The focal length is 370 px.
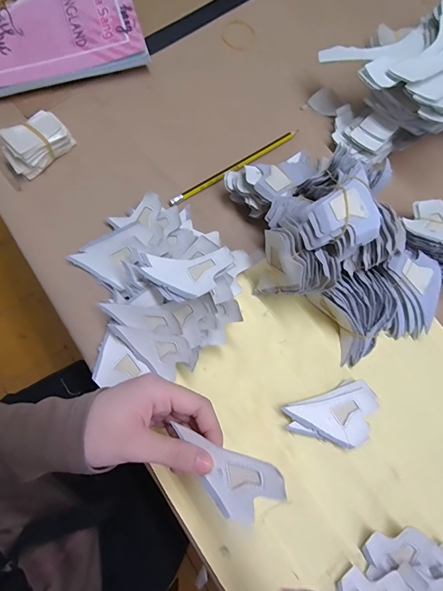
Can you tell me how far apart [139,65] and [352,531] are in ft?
1.754

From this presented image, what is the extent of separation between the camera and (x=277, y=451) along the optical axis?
1.124ft

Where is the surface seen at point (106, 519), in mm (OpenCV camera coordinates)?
(-130, 253, 420)

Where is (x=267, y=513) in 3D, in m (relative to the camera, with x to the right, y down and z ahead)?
(0.042, 0.197, 0.336)

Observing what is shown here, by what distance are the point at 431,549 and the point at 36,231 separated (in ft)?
1.572

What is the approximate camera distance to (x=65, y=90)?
0.430m

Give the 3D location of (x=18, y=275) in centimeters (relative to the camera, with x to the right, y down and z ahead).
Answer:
(-61.2, -5.9, 112.0)

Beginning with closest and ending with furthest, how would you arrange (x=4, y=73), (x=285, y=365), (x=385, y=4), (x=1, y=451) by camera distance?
(x=1, y=451)
(x=285, y=365)
(x=4, y=73)
(x=385, y=4)

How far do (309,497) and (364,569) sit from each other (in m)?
0.071

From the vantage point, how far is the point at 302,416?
13.63 inches

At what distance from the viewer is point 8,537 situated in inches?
14.14

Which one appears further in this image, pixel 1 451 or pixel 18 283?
pixel 18 283

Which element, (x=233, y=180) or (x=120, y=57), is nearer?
(x=233, y=180)

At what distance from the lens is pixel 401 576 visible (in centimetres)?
30.8

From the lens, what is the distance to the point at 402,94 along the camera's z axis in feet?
1.198

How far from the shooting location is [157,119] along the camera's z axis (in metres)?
0.449

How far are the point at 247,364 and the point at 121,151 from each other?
286 mm

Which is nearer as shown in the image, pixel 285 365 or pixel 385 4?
pixel 285 365

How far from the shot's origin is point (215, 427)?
0.877ft

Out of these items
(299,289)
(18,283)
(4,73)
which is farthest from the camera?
(18,283)

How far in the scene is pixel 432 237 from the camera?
0.354m

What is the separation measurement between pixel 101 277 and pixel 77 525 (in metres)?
0.249

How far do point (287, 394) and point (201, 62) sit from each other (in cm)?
40.9
